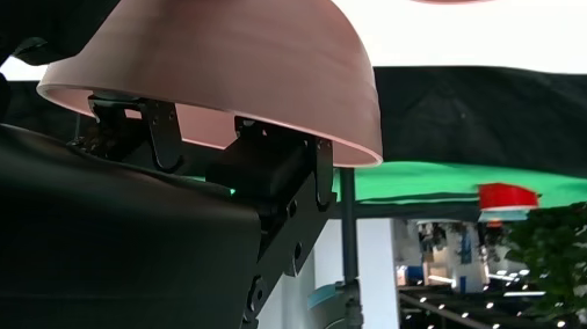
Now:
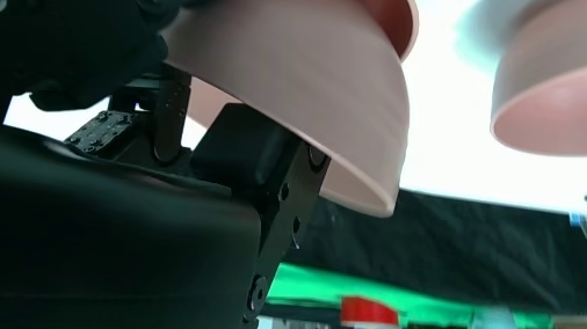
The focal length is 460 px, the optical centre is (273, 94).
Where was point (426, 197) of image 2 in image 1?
[553, 82]
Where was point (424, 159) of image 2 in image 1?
[572, 40]
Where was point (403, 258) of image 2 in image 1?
[537, 144]
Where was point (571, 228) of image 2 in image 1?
out of view
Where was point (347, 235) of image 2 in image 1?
[479, 129]
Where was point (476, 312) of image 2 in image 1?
out of view
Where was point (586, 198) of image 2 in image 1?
out of view
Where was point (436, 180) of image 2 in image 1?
[580, 60]
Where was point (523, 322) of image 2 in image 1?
out of view
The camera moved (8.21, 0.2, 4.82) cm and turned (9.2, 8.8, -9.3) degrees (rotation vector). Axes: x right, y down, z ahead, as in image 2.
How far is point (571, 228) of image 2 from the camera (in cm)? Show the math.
In image 1: out of view, so can't triangulate
Depth by eye: about 81.3 cm
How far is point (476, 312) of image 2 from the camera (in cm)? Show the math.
In image 1: out of view, so can't triangulate
Depth by eye: about 76.6 cm
